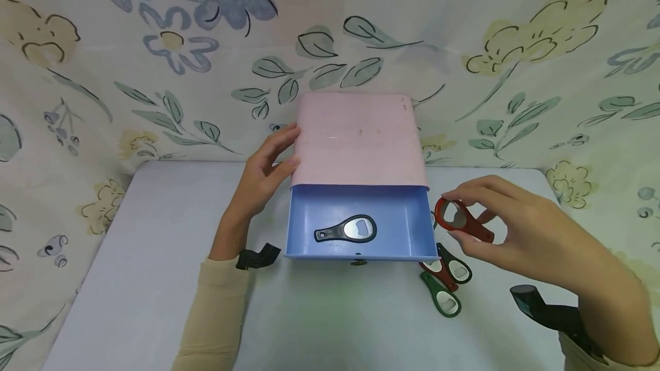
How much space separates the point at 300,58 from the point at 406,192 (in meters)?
0.269

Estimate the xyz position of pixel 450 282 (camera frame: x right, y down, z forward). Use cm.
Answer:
(23.4, 21.1, 47.2)

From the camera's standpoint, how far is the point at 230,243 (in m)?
0.350

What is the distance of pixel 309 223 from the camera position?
358 millimetres

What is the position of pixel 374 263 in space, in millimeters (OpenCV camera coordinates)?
(88, 174, 483)

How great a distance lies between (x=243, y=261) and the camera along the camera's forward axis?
14.42 inches

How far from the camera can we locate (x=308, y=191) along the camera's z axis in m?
0.371

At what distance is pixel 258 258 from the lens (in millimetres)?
369

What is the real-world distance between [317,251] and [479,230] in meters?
0.211

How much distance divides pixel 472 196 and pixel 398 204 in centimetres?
12.8

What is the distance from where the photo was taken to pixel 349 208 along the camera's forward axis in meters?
0.373

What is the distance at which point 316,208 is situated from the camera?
1.198ft

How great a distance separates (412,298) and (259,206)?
0.346 metres

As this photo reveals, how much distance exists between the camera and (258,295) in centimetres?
45.0

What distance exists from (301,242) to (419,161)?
0.711 feet

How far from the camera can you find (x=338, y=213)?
14.50 inches

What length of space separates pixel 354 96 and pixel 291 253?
11.52 inches

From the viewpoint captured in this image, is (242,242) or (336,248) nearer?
(336,248)

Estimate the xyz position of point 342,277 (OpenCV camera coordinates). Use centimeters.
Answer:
(2.4, 19.9, 47.1)
